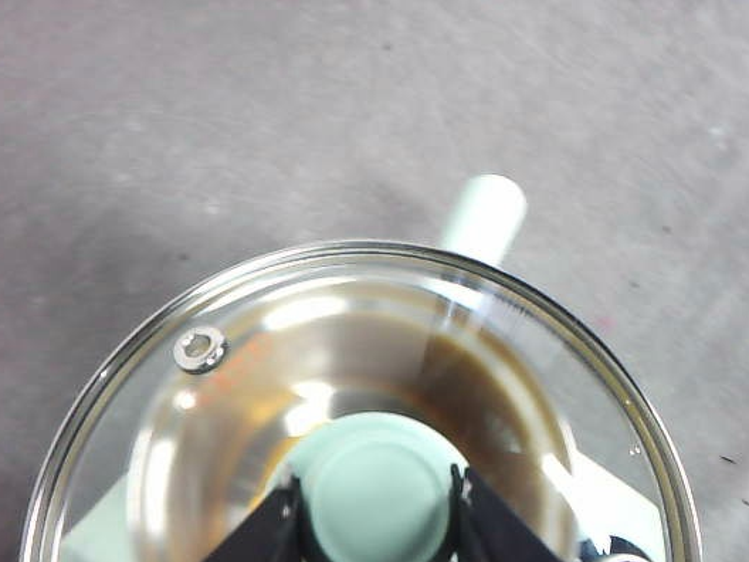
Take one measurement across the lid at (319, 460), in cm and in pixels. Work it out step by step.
True span ≈ 15.4 cm
Opposite edges: (47, 460), (677, 460)
Span in pixels = 677 - 47 = 630 px
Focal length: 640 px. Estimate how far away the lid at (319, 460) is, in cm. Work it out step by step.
Depth = focal length · true span / span in pixels = 640 · 15.4 / 630 = 15.6 cm
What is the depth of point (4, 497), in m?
0.345
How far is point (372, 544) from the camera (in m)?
0.110
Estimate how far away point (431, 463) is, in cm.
11.6
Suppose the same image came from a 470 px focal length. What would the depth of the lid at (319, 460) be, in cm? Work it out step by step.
Depth = focal length · true span / span in pixels = 470 · 15.4 / 630 = 11.5 cm
